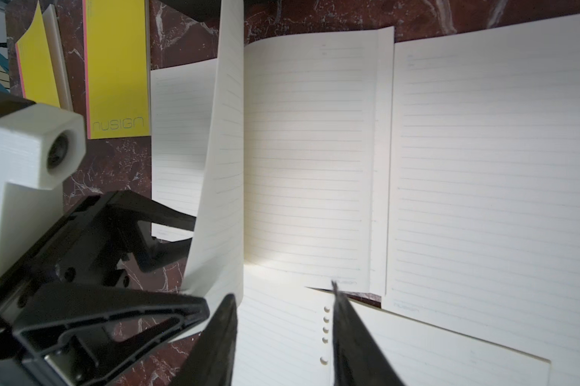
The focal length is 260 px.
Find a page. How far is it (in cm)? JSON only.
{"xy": [520, 232], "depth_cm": 17.9}
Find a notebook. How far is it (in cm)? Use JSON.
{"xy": [115, 14], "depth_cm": 37.3}
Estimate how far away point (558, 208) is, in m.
0.17
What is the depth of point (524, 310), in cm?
18.0
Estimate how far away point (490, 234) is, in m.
0.19
